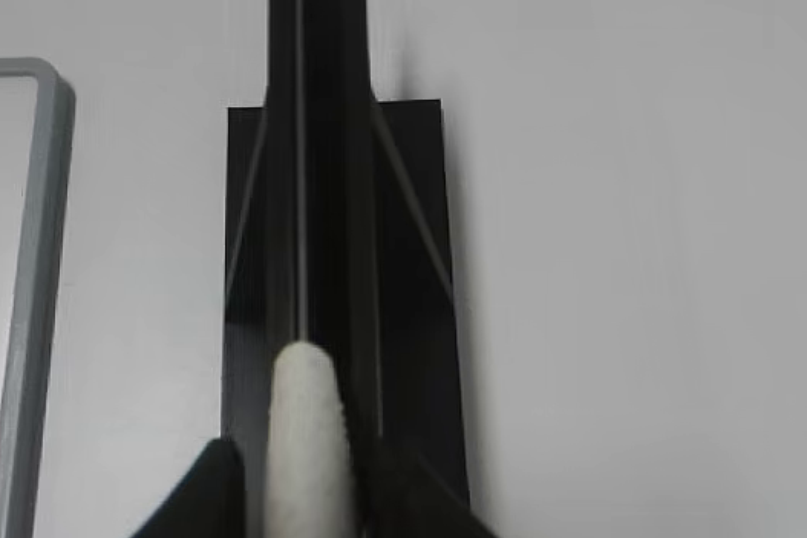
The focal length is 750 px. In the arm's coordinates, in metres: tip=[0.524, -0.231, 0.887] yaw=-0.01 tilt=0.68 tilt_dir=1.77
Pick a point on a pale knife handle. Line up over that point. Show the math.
Pale knife handle: at (314, 523)
Going straight down, the gripper lands at: (312, 496)
Error right in the image ≈ 0.004 m
Error up in the image ≈ -0.004 m
Image right, in the arm's axes = (cos(yaw), sin(yaw)) = (cos(-0.01), sin(-0.01)) = (1.000, -0.010)
Image up, in the arm's axes = (-sin(yaw), cos(yaw)) = (0.010, 1.000)
Move = error right * image right + error up * image up = 0.004 * (1.000, -0.010) + (-0.004) * (0.010, 1.000) = (0.004, -0.004) m
New position = tip + move = (0.524, -0.231) + (0.004, -0.004) = (0.528, -0.235) m
Distance to move = sqrt(0.004^2 + (-0.004)^2) = 0.006 m
Lined up before moving (within 0.02 m)? 0.006 < 0.02, so yes
